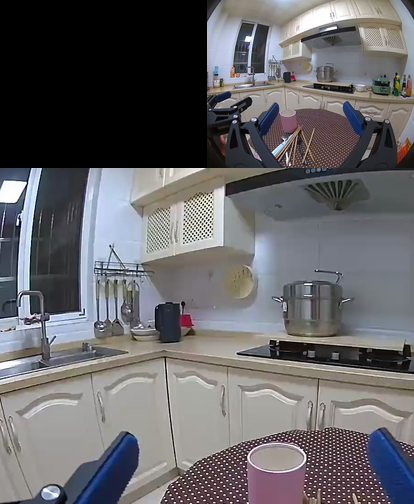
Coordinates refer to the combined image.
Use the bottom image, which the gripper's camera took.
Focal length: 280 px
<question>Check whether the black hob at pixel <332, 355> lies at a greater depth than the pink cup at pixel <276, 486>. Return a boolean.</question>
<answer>true</answer>
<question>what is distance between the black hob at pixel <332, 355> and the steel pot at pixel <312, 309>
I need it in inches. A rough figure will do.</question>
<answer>9 inches</answer>
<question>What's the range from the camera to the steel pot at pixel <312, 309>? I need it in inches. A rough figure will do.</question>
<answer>44 inches</answer>
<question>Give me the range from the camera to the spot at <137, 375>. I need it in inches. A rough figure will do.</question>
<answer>52 inches</answer>
